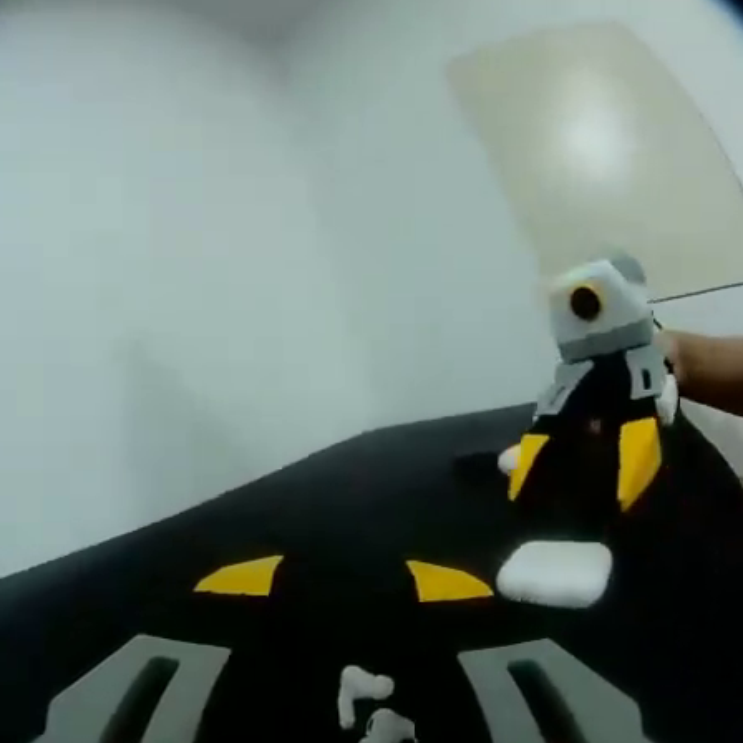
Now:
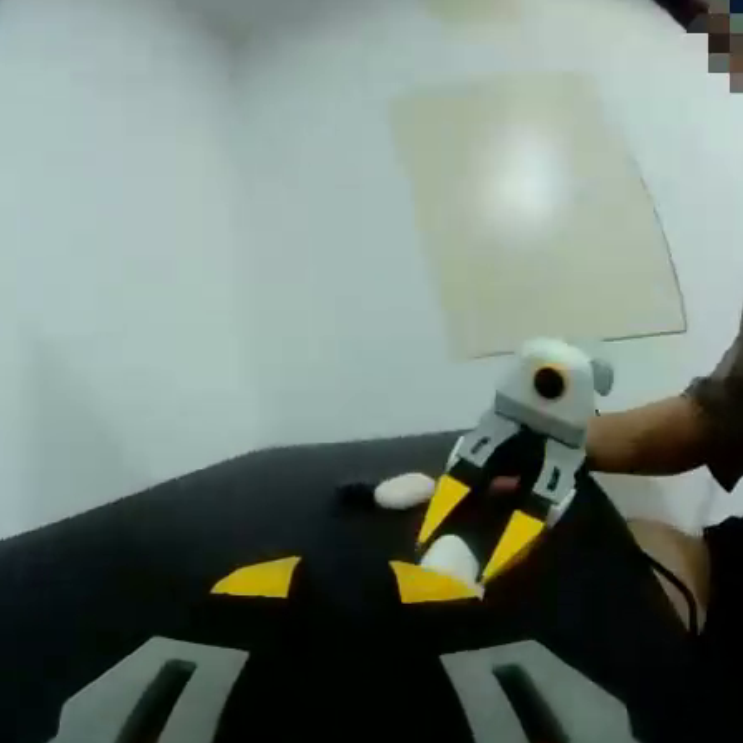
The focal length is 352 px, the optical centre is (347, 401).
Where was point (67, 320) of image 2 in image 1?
[164, 324]
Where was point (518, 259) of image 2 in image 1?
[602, 217]
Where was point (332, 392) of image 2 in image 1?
[438, 368]
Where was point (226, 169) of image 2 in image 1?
[296, 163]
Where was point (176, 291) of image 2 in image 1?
[270, 284]
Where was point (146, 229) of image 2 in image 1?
[230, 229]
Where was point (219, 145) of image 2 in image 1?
[283, 140]
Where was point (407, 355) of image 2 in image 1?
[508, 325]
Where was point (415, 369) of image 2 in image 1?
[518, 337]
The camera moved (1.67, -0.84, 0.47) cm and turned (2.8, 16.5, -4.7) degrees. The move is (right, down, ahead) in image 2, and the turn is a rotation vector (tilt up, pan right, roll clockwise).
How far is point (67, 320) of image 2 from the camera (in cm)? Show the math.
Match in image 1: (164, 324)
Lens distortion: too large to triangulate
Depth by eye ≈ 44.8 cm
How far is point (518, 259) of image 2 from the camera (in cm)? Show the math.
Match in image 1: (602, 217)
Lens distortion: too large to triangulate
Depth by eye ≈ 64.5 cm
